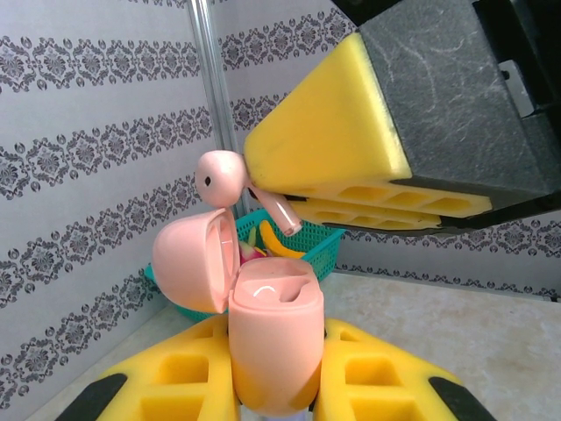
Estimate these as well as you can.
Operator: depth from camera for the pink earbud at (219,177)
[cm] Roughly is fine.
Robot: The depth is 9 cm.
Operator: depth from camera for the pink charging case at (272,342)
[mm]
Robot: I'd say 65 mm.
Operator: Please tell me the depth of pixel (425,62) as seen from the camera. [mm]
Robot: 74 mm.
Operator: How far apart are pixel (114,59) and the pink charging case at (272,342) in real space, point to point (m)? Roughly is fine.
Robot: It's about 0.66 m.
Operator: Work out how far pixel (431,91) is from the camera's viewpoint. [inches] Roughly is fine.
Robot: Maybe 3 in.
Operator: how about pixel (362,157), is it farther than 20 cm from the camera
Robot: No.
